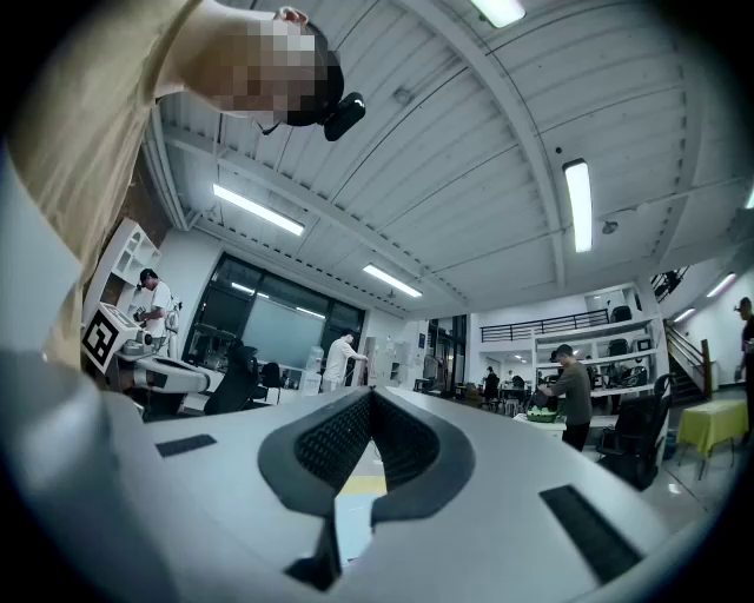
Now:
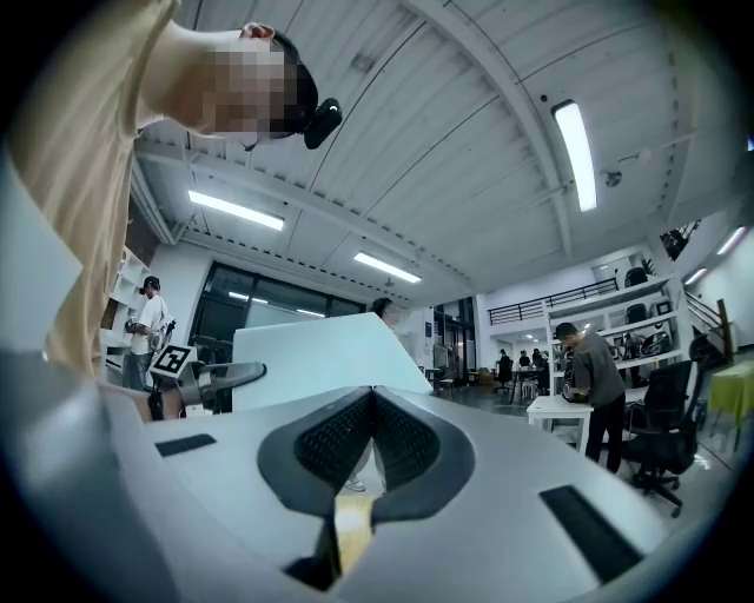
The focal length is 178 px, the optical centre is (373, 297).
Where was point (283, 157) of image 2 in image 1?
[312, 168]
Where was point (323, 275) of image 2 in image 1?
[328, 278]
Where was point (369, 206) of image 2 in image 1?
[384, 224]
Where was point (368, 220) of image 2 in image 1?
[380, 236]
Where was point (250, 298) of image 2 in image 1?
[255, 292]
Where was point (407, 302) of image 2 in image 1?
[404, 312]
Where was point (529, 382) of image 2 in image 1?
[513, 400]
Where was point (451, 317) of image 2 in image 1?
[445, 331]
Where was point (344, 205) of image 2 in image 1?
[361, 220]
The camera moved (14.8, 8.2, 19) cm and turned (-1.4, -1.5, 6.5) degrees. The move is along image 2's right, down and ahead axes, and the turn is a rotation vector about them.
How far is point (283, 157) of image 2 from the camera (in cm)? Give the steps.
In image 1: (312, 168)
Lens distortion: too large to triangulate
Depth by eye ≈ 147.4 cm
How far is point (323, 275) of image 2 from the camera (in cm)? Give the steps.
In image 1: (328, 278)
Lens distortion: small
With the camera's turn undone = (328, 278) rotated by (1.4, 1.5, -6.5) degrees = (331, 279)
Disparity in x = 331 - 323 = 8 px, too small to triangulate
Depth by eye ≈ 410.3 cm
